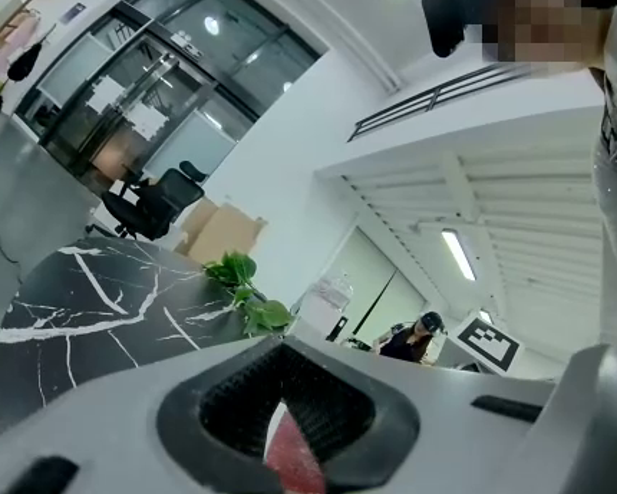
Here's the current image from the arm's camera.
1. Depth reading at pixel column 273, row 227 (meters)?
3.24
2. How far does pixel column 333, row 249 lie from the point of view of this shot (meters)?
3.82
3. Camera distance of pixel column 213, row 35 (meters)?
2.52
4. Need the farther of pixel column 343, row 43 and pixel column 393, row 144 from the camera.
pixel column 343, row 43
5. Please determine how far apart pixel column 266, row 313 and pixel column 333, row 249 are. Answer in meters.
3.41
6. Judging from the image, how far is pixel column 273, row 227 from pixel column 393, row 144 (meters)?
2.00
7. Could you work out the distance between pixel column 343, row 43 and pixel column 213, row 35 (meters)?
2.40
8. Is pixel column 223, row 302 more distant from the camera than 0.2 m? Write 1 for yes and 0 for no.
1
